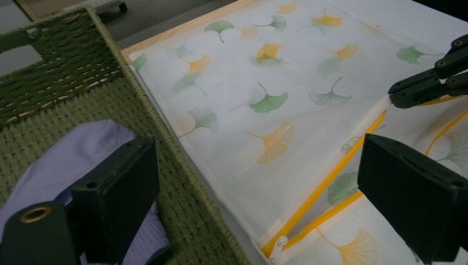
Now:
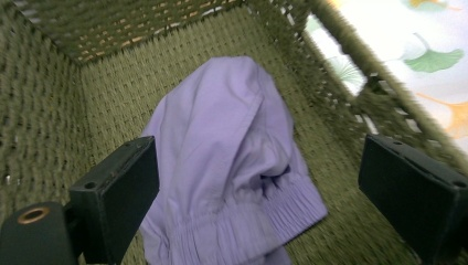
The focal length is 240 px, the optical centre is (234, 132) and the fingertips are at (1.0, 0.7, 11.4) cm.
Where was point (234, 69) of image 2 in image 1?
[94, 130]
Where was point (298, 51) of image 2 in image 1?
[151, 112]
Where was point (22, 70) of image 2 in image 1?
out of view
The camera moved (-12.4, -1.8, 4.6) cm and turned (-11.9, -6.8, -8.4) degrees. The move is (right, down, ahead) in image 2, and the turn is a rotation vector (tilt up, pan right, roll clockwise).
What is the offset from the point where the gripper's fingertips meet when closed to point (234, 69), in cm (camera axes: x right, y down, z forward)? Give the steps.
Match in image 1: (94, 130)
Lens distortion: small
With the camera's turn undone = (94, 130) rotated by (11.9, 6.8, 8.4) degrees = (131, 63)
Disparity in x = 131 - 234 = -103 px
Pixels from centre = 131 - 234 = -103 px
Depth = (focal length * move right - pixels from centre * move ahead) / disparity = (240 * (-12.4) - (-103) * 4.6) / (-103) = (-2976 - (-473.8)) / (-103) = -2502.2 / (-103) = 24.3 cm
Right of the camera = (x - centre x) * depth / focal length = (234 - 234) * 24.3 / 240 = 0.0 cm
Down from the camera = (y - centre y) * depth / focal length = (69 - 132) * 24.3 / 240 = -6.4 cm
Offset = (right, down, depth) - fingertips = (0.0, -6.4, 24.3) - (1.0, 0.7, 11.4) = (-1.0, -7.1, 12.9) cm
Between the fingers? no
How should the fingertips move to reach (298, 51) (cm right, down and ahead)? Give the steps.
Match in image 1: (151, 112)
Lens distortion: small
With the camera's turn undone = (151, 112) rotated by (11.9, 6.8, 8.4) degrees = (186, 52)
Disparity in x = 186 - 298 = -112 px
Pixels from centre = 186 - 234 = -48 px
Depth = (focal length * move right - pixels from centre * move ahead) / disparity = (240 * (-12.4) - (-48) * 4.6) / (-112) = (-2976 - (-220.8)) / (-112) = -2755.2 / (-112) = 24.6 cm
Right of the camera = (x - centre x) * depth / focal length = (298 - 234) * 24.6 / 240 = 6.6 cm
Down from the camera = (y - centre y) * depth / focal length = (51 - 132) * 24.6 / 240 = -8.3 cm
Offset = (right, down, depth) - fingertips = (6.6, -8.3, 24.6) - (1.0, 0.7, 11.4) = (5.6, -9.0, 13.2) cm
Between the fingers? no
